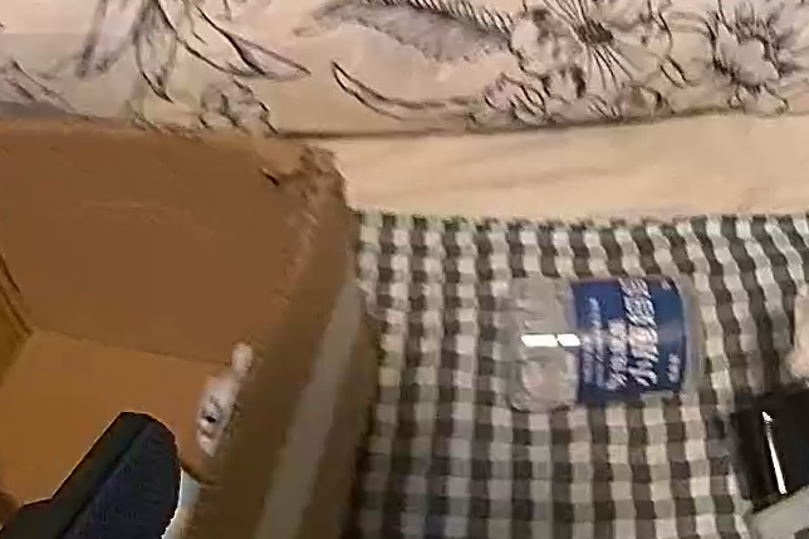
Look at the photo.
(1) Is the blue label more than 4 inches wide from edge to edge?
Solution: nope
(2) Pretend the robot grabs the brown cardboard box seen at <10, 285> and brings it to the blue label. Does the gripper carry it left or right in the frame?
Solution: right
